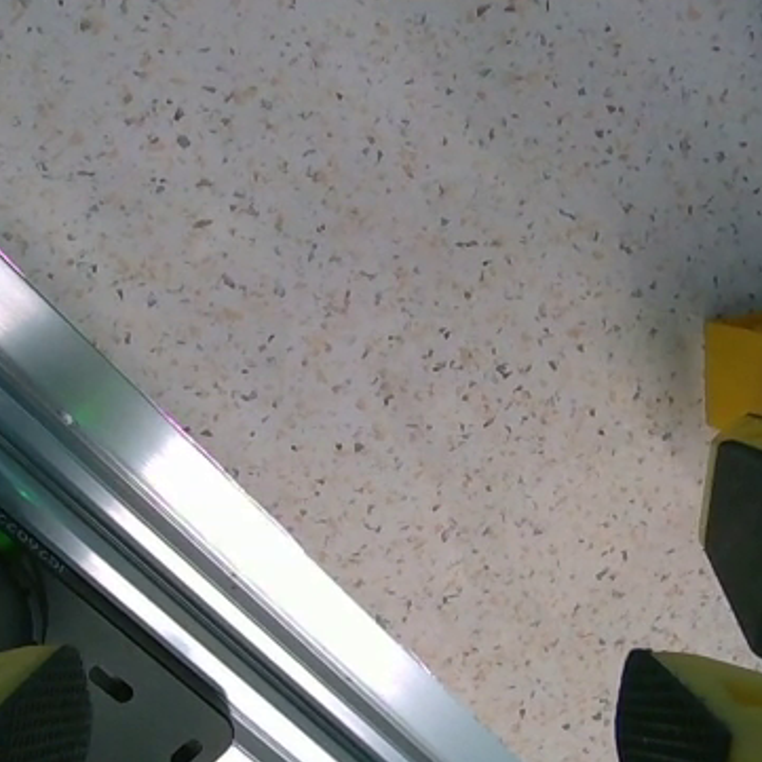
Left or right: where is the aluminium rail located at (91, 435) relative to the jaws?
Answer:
It's left for the aluminium rail located at (91, 435).
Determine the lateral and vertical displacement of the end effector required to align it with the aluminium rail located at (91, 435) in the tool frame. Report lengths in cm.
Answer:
It's 7.9cm to the left and 5.1cm down.
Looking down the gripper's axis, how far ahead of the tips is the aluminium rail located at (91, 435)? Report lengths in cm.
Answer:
14.4cm.
